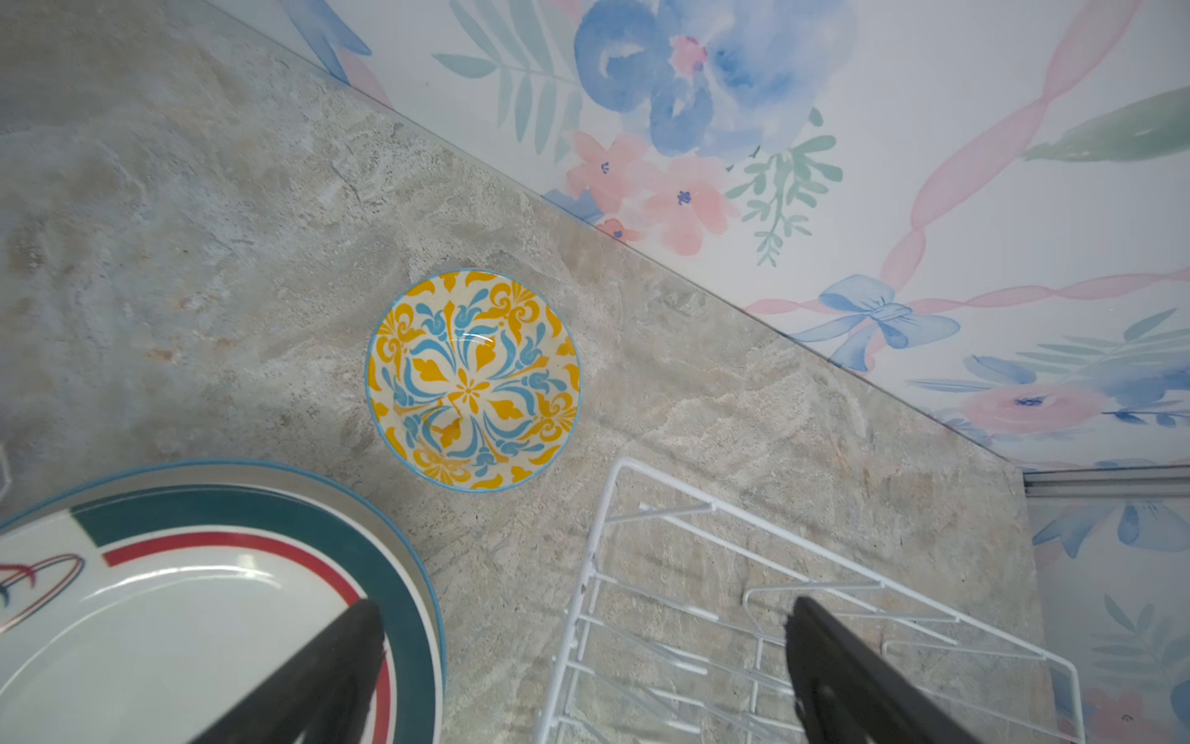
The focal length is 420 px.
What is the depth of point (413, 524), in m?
0.254
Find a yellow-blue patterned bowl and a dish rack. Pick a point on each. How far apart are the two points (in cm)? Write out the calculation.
Yellow-blue patterned bowl: pixel (473, 360), depth ≈ 28.5 cm
Dish rack: pixel (667, 670), depth ≈ 30.4 cm
Difference across the image ≈ 25.2 cm
Depth difference = 30.4 - 28.5 = 1.9 cm
Distance = √(difference across the image² + depth difference²) = √(25.2² + 1.9²) = 25.3 cm
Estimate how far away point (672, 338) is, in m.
0.374
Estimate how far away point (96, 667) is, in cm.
16.4
